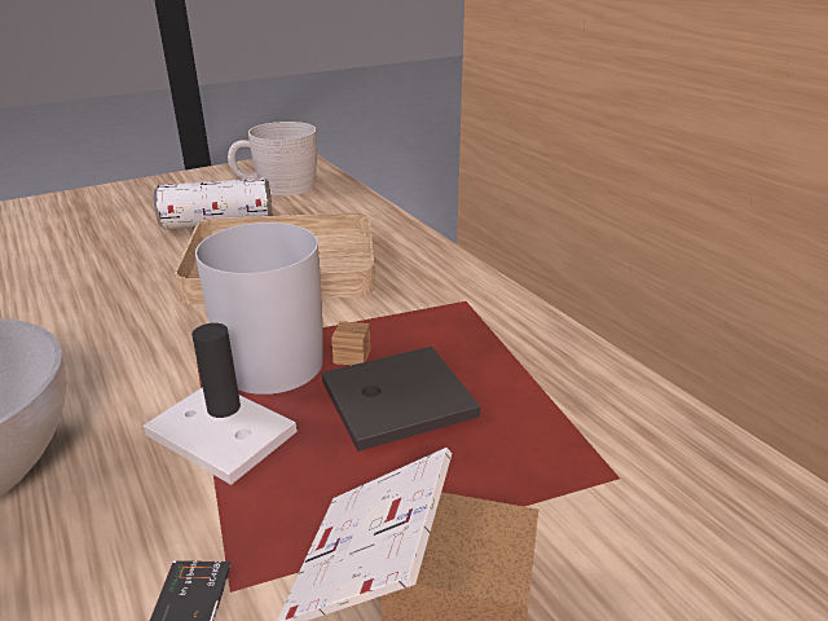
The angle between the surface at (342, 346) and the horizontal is 90°.
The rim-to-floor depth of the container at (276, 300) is 10cm.
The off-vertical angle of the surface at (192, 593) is 90°.
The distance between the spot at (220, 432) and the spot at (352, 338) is 13cm.
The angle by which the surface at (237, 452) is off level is 0°.
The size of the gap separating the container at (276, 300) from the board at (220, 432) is 1cm.
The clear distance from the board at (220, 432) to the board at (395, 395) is 3cm.
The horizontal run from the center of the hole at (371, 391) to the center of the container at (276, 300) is 10cm.
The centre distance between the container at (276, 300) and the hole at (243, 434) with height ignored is 10cm.
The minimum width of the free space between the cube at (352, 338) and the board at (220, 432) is 8cm.
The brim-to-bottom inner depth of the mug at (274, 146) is 8cm.
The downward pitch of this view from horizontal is 30°.
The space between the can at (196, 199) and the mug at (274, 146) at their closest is 5cm.
